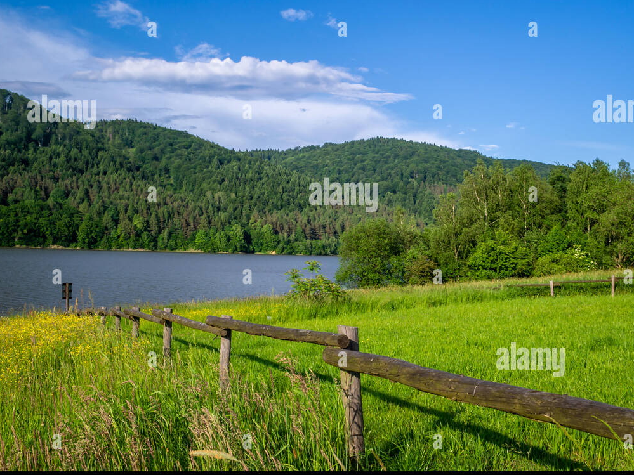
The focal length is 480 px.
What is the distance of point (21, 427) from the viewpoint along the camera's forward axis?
5.68 meters

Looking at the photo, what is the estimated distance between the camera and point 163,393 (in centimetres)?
582

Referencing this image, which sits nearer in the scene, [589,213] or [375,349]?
[375,349]

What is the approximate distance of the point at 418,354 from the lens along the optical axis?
1039 centimetres

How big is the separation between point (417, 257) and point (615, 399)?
49.5m

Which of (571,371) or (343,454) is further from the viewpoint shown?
(571,371)

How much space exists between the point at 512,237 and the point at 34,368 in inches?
1956

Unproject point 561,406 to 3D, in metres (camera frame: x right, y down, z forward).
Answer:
(1.48, 1.02, 2.88)

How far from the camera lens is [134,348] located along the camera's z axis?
1000cm

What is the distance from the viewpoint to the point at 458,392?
132 inches

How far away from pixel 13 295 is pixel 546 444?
38.3m

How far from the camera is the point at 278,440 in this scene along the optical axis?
445cm

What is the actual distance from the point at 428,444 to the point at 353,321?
40.6 ft

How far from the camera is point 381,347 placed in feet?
37.2

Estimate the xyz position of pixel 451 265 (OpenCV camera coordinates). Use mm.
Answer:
(15218, 3147, 54002)

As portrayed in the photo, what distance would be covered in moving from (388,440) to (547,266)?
153 feet

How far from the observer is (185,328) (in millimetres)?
16351

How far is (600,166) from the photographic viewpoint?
239 feet

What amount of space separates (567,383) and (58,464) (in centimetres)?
686

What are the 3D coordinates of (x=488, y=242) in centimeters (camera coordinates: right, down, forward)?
(1777, 53, 4928)
